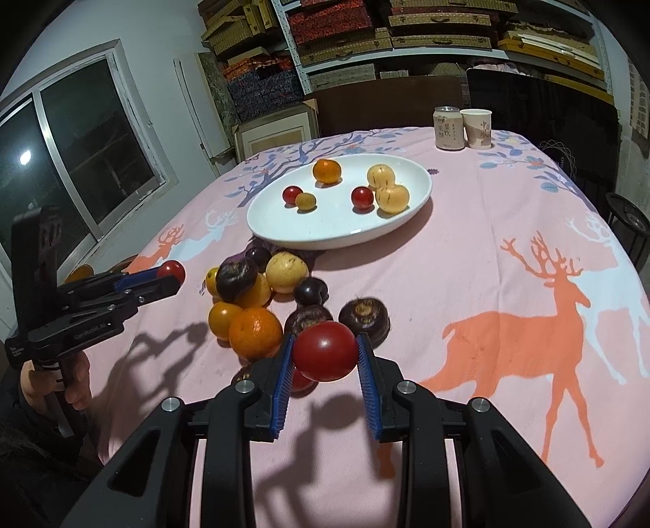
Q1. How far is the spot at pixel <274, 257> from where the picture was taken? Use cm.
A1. Around 24.5 centimeters.

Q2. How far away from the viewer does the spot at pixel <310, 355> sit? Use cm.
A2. About 10.6 centimeters.

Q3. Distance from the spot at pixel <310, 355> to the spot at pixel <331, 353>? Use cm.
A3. Looks like 1.0 centimeters.

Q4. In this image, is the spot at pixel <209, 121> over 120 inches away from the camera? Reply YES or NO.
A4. NO

